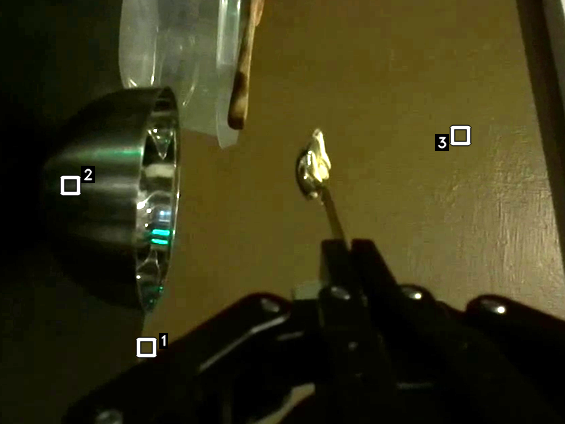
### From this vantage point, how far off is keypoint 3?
67.9 cm

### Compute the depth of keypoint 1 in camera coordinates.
54.5 cm

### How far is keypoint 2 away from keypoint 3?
57.3 cm

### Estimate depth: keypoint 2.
22.3 cm

